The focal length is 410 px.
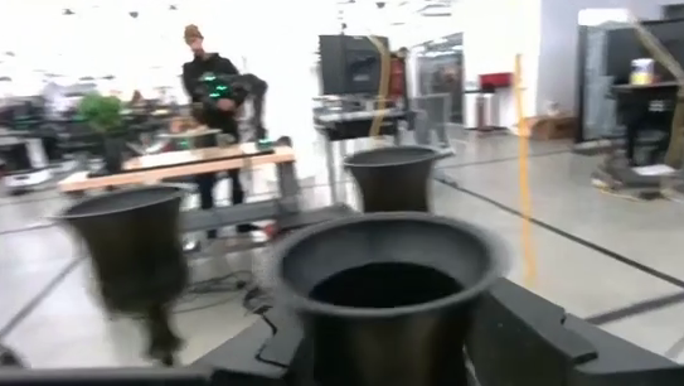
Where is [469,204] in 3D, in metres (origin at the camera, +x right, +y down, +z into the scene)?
(1.170, 0.111, 3.701)

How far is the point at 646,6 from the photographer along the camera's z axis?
4.335 meters

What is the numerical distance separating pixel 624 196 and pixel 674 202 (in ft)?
1.224

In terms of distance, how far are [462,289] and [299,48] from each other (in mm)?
4056

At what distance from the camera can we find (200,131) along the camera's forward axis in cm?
263.4

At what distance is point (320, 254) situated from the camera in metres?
0.091

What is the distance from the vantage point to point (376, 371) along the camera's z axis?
67 mm

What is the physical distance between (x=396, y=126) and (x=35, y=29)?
4211 millimetres

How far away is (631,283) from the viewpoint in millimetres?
2208

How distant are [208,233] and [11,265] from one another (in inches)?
73.72

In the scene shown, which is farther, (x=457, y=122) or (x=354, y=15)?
(x=457, y=122)

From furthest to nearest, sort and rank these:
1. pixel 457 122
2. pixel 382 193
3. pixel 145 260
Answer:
1. pixel 457 122
2. pixel 382 193
3. pixel 145 260

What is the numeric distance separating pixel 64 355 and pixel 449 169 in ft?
13.365

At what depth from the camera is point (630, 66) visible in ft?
11.731

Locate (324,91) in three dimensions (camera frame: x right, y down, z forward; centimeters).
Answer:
(-10.9, -64.0, 260.7)

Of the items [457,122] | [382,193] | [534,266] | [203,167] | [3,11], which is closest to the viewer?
[382,193]

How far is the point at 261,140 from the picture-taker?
2662 mm

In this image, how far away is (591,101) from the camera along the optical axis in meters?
4.647

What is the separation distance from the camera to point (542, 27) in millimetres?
5106

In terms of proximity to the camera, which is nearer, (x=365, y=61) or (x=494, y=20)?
(x=365, y=61)

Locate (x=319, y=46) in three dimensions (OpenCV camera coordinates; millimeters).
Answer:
(-137, -901, 2539)

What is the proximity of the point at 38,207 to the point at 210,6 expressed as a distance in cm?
347.6
